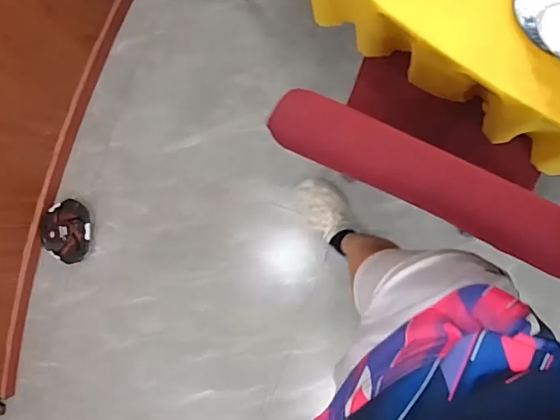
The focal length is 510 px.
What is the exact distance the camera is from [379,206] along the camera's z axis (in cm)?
131.9

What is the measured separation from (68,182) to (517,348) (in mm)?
1543

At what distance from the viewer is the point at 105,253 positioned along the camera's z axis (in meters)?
1.575

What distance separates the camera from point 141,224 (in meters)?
1.570

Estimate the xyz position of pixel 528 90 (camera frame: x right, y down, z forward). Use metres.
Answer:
(0.359, -0.188, 0.669)

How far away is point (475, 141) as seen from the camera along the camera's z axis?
94.8 cm

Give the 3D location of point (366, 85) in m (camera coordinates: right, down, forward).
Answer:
(0.172, -0.259, 1.004)

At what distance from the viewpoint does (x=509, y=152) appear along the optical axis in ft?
3.096

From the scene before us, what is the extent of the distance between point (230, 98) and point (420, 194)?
45.79 inches

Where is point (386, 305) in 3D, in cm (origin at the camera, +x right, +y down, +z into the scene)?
(14.8, 13.2, 68.5)

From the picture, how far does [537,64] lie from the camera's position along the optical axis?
2.193 ft

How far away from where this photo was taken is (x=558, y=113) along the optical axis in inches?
25.71

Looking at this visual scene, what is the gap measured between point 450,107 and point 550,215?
1.649 feet

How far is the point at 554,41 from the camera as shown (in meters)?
0.609

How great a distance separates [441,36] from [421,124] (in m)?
0.278

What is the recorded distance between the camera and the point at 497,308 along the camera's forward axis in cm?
50.5
